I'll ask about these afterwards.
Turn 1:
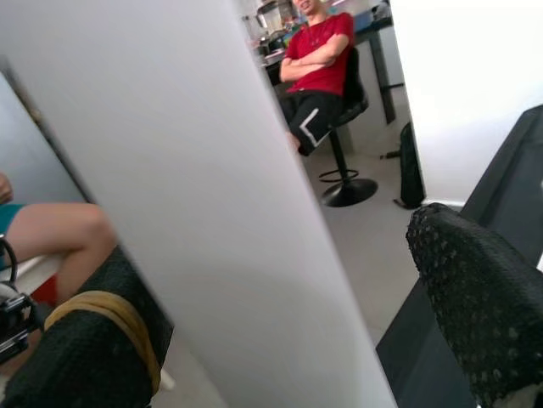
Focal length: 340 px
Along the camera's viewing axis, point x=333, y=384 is three inches out.
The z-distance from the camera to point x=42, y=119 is three inches.
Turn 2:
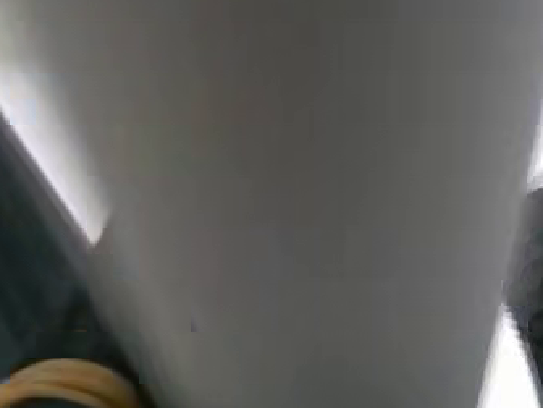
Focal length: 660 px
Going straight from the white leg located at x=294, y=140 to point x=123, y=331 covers one inch.
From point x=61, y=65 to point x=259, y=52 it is one inch.
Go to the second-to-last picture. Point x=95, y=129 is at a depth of three inches.
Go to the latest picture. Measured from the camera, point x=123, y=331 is three inches away.
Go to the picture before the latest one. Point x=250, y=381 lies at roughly three inches from the camera.
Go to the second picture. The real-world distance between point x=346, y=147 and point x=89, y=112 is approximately one inch.
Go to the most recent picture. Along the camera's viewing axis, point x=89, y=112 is three inches out.
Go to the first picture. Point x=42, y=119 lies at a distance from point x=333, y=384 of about three inches.
